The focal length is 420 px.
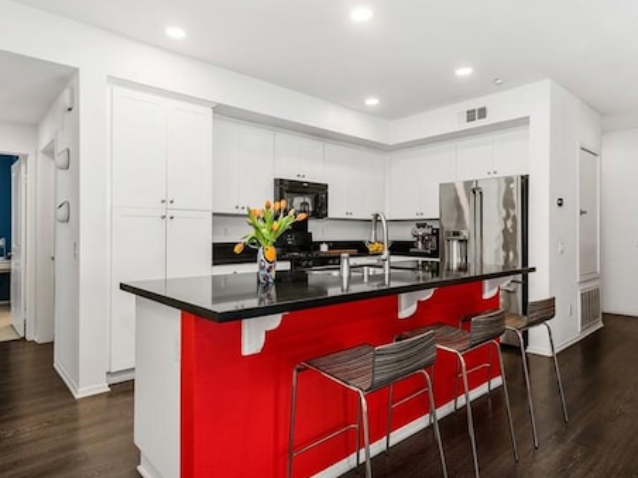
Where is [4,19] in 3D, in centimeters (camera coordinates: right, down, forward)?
(-203, -143, 259)

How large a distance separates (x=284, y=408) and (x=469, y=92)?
3865 mm

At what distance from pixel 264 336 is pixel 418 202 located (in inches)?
168

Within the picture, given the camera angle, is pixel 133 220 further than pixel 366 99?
No

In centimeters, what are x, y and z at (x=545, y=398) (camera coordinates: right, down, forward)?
(163, 115, 308)

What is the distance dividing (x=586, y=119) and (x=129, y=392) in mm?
5467

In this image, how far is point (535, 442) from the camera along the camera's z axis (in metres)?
2.39

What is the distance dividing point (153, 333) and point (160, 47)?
2483mm

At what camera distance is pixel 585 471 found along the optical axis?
85.3 inches

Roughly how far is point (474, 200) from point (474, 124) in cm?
85

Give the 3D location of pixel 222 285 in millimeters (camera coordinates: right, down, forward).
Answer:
(-476, 225, 2037)

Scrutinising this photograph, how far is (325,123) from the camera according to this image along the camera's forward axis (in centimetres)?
474

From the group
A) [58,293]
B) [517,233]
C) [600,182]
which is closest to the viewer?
[58,293]

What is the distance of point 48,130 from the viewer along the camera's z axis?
3994 mm

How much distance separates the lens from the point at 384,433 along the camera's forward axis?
2.37m

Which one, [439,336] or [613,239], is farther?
[613,239]

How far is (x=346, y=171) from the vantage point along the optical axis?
217 inches

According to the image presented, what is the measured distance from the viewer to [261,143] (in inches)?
182

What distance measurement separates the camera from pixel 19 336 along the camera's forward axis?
15.6 ft

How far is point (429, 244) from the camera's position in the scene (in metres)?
5.33

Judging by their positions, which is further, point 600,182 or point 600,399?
point 600,182

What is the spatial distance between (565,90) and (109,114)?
4.37m

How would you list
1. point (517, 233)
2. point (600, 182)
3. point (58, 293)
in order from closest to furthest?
1. point (58, 293)
2. point (517, 233)
3. point (600, 182)
